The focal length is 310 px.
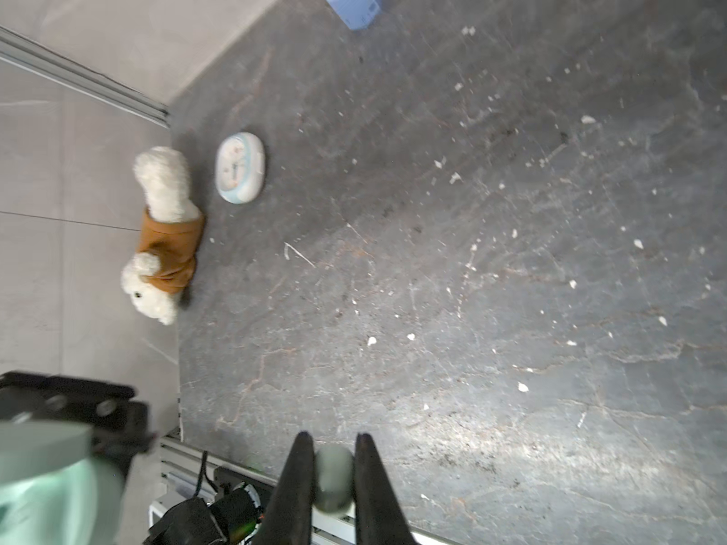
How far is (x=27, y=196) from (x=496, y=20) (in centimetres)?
77.7

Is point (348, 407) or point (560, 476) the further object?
point (348, 407)

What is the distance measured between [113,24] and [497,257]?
73.7 cm

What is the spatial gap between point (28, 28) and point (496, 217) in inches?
32.87

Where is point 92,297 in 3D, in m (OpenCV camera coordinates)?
(-0.551, 0.047, 0.568)

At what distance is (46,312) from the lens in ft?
1.66

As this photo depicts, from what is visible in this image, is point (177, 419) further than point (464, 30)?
Yes

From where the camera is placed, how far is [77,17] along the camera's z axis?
49.3 cm

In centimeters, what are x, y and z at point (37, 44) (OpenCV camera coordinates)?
(-61.8, -40.7, 52.2)

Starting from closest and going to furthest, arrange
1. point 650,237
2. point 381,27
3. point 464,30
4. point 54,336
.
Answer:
1. point 650,237
2. point 464,30
3. point 381,27
4. point 54,336

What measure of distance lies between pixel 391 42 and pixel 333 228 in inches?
8.83

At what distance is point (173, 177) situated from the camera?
0.46 metres

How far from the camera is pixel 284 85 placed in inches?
18.66

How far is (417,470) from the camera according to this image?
0.34 metres

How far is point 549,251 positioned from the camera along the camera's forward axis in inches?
11.47

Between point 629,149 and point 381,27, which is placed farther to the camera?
point 381,27

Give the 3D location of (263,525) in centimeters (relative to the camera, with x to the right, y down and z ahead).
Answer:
(-2.0, 4.7, 5.9)

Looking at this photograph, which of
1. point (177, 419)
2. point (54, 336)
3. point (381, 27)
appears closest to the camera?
point (381, 27)

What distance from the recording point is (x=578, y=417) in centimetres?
27.7

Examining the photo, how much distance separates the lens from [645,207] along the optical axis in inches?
10.31

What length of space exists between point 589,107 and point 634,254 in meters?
0.12

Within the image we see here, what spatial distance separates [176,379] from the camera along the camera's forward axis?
690 mm

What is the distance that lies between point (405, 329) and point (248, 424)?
12.87 inches
